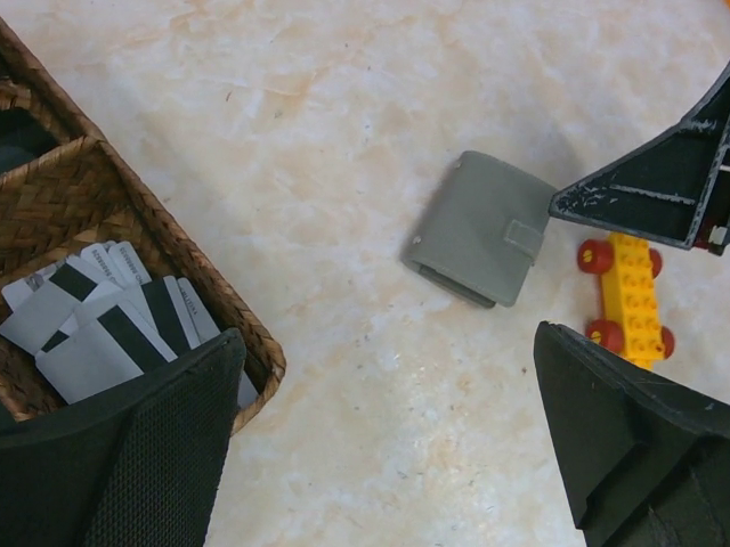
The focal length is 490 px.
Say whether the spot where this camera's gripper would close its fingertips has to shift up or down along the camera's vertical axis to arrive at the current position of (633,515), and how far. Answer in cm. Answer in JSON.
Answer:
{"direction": "down", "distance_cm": 2.5}

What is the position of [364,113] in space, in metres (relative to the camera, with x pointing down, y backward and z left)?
(-0.123, -0.377, 0.000)

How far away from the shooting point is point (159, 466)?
95mm

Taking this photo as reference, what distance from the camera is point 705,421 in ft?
0.245

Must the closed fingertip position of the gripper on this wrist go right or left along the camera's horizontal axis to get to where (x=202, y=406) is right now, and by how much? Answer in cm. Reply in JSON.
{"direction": "left", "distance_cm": 4.7}

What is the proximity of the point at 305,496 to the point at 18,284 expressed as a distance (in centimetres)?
19.7

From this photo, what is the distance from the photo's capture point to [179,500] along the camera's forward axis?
104 mm

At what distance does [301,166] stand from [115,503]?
11.54 inches

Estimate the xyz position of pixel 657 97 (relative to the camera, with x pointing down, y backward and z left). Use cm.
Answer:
(-17.4, -46.5, -28.9)

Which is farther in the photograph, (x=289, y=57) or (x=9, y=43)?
(x=289, y=57)

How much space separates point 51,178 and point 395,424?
0.231 meters

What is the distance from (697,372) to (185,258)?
0.389 m

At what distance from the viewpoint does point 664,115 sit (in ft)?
1.503

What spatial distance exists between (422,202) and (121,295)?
208 millimetres

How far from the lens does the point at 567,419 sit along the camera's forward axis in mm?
121

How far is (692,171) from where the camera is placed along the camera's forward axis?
248mm

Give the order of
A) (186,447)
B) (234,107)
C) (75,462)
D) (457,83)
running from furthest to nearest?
(457,83) > (234,107) > (186,447) > (75,462)

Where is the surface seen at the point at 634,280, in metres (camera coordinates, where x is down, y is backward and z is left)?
(0.005, -0.353, -0.201)

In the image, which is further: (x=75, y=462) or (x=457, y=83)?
(x=457, y=83)

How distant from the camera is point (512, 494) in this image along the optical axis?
31.6 centimetres

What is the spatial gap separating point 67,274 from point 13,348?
4.6cm

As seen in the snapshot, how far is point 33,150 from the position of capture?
0.304 metres

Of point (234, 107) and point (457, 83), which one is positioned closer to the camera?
point (234, 107)

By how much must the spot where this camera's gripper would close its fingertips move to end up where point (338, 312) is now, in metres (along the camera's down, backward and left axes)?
(0.006, -0.176, 0.027)

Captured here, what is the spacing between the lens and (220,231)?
1.063ft

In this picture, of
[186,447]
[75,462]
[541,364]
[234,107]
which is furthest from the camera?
[234,107]

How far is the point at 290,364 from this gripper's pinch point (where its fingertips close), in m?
0.173
